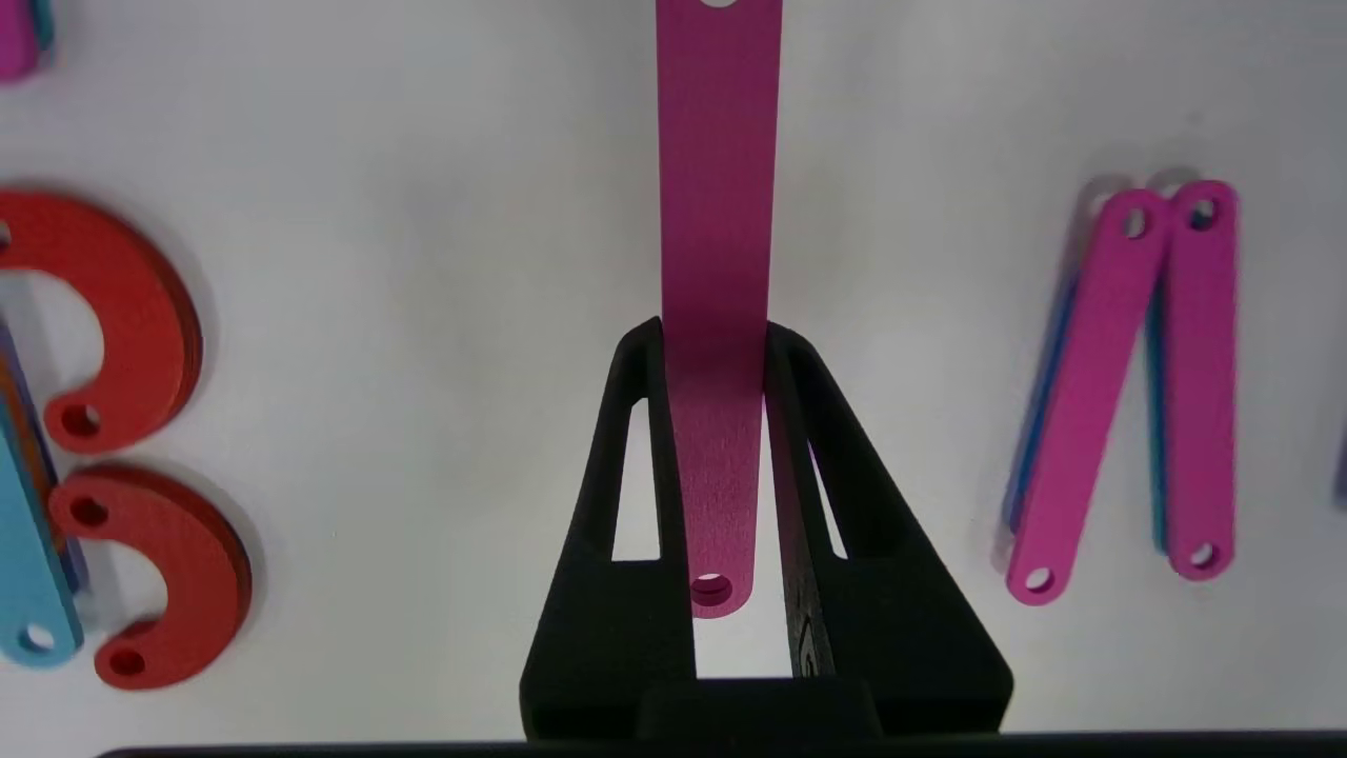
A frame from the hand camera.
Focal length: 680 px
Q1. Whats the length of the broader pink strip @ [1120, 270]
A1. It measures roughly 128 mm.

Q2. Please report the distance between the lens and the small red C-shaped plastic curve @ [63, 238].
A2. That's 169 mm.

